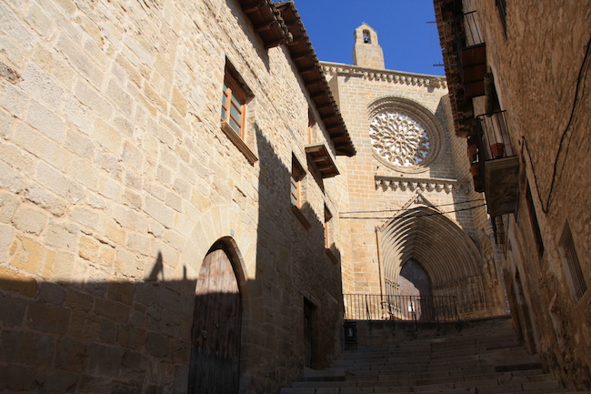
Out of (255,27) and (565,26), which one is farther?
(255,27)

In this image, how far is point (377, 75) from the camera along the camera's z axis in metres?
24.5

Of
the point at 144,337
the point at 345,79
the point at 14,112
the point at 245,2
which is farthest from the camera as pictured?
the point at 345,79

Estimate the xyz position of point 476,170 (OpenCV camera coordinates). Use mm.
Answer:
(3331, -484, 9000)

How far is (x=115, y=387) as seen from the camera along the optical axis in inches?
161

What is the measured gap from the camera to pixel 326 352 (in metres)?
10.4

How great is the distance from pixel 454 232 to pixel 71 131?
18.5m

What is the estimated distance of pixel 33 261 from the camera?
360 cm

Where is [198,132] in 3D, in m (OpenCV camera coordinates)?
(-1.22, -0.81, 6.16)

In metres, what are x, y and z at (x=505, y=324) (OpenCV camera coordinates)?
(5.88, 3.56, 13.70)

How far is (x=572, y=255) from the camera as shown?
4.91 meters

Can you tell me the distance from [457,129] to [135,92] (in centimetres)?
945

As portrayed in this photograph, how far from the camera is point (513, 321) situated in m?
11.7

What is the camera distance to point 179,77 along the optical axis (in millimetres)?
5988

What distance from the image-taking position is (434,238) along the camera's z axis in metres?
20.9

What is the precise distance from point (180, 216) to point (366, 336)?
9.65 meters

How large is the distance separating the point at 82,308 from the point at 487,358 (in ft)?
26.2

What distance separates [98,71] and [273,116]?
15.5 feet

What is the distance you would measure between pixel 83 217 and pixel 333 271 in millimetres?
8526

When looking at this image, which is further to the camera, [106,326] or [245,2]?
[245,2]

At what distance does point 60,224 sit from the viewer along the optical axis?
389 centimetres

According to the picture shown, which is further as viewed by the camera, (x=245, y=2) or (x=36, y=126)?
(x=245, y=2)

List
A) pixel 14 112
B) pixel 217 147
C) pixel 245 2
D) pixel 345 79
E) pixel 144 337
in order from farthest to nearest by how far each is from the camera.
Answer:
pixel 345 79 > pixel 245 2 > pixel 217 147 > pixel 144 337 > pixel 14 112
